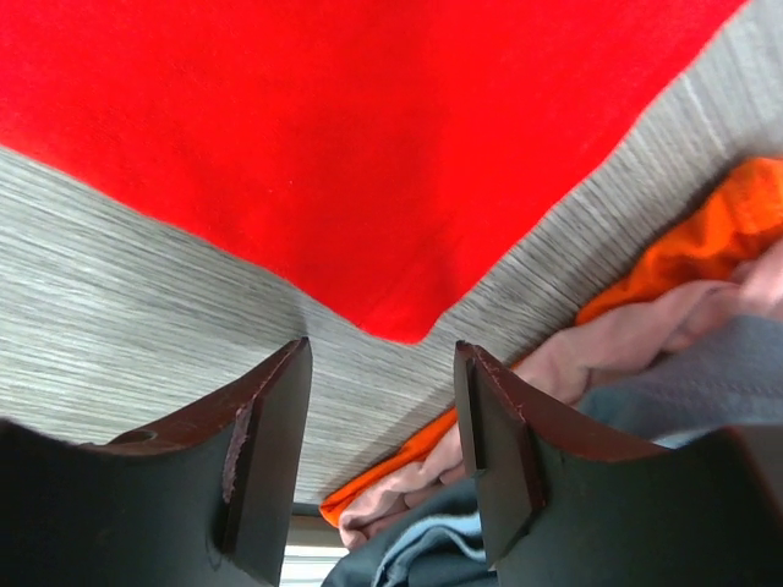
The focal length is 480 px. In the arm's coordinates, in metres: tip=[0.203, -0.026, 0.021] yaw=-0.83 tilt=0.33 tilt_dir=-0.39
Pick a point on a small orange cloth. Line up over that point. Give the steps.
Small orange cloth: pixel (738, 223)
Where the gripper would land: (377, 334)
Gap right in the image: about 0.113 m
Gap up in the image: about 0.033 m
Image right, in the arm's axes = (cos(yaw), sin(yaw)) = (cos(-0.83), sin(-0.83)) = (0.675, -0.738)
Image up, in the arm's axes = (-sin(yaw), cos(yaw)) = (0.738, 0.675)
Move = gap right * image right + gap up * image up = 0.113 * (0.675, -0.738) + 0.033 * (0.738, 0.675) = (0.101, -0.061) m
Goal = tip + move = (0.203, -0.026) + (0.101, -0.061) = (0.304, -0.087) m
Length of the move = sqrt(0.101^2 + (-0.061)^2) = 0.118 m
Lined up before moving (within 0.02 m)? 0.118 >= 0.02, so no
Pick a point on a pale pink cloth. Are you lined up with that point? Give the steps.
Pale pink cloth: pixel (618, 345)
Where the gripper would land: (377, 334)
Gap right in the image: about 0.081 m
Gap up in the image: about -0.011 m
Image right, in the arm's axes = (cos(yaw), sin(yaw)) = (cos(-0.83), sin(-0.83)) = (0.675, -0.738)
Image up, in the arm's axes = (-sin(yaw), cos(yaw)) = (0.738, 0.675)
Move = gap right * image right + gap up * image up = 0.081 * (0.675, -0.738) + (-0.011) * (0.738, 0.675) = (0.047, -0.067) m
Goal = tip + move = (0.203, -0.026) + (0.047, -0.067) = (0.250, -0.093) m
Length of the move = sqrt(0.047^2 + (-0.067)^2) = 0.082 m
Lined up (within 0.02 m)? 0.082 >= 0.02, so no
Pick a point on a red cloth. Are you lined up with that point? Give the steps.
Red cloth: pixel (368, 147)
Where the gripper would land: (377, 334)
Gap right in the image: about -0.001 m
Gap up in the image: about 0.063 m
Image right, in the arm's axes = (cos(yaw), sin(yaw)) = (cos(-0.83), sin(-0.83)) = (0.675, -0.738)
Image up, in the arm's axes = (-sin(yaw), cos(yaw)) = (0.738, 0.675)
Move = gap right * image right + gap up * image up = -0.001 * (0.675, -0.738) + 0.063 * (0.738, 0.675) = (0.046, 0.043) m
Goal = tip + move = (0.203, -0.026) + (0.046, 0.043) = (0.249, 0.017) m
Length of the move = sqrt(0.046^2 + 0.043^2) = 0.063 m
Lined up (within 0.02 m)? 0.063 >= 0.02, so no
